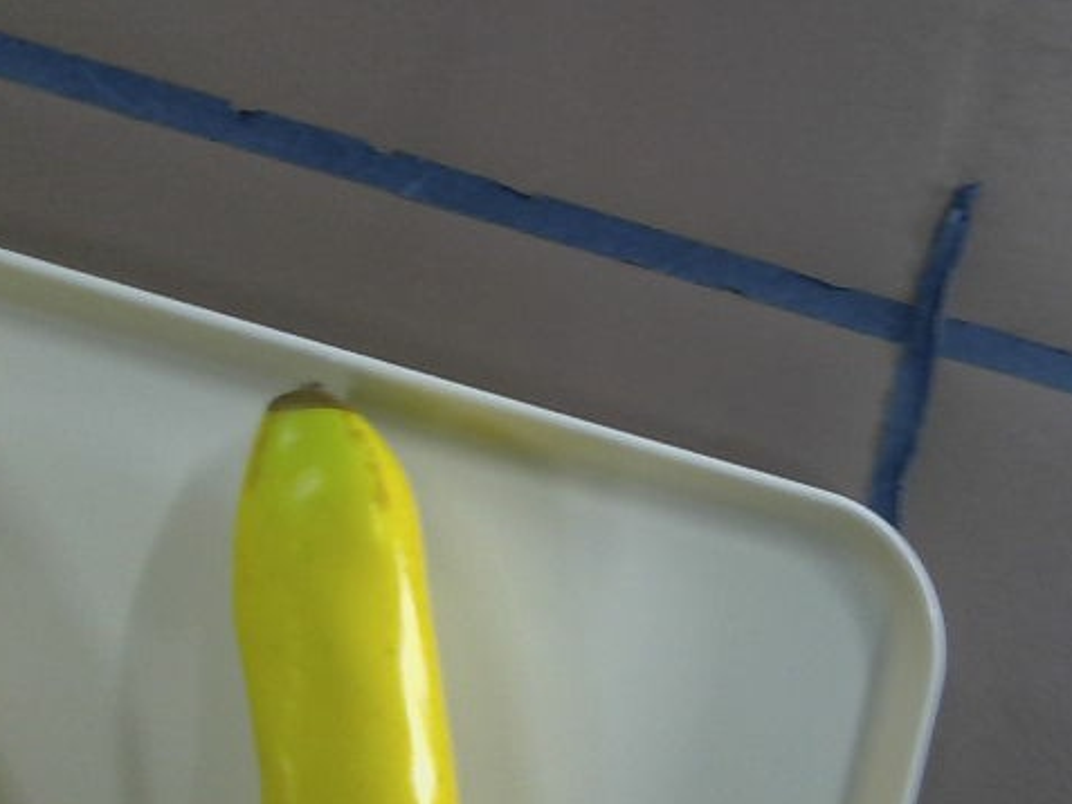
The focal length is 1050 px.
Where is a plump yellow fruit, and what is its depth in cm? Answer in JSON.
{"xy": [333, 603], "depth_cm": 18.4}
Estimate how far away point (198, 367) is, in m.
0.217
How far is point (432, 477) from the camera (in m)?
0.221
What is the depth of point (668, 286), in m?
0.238
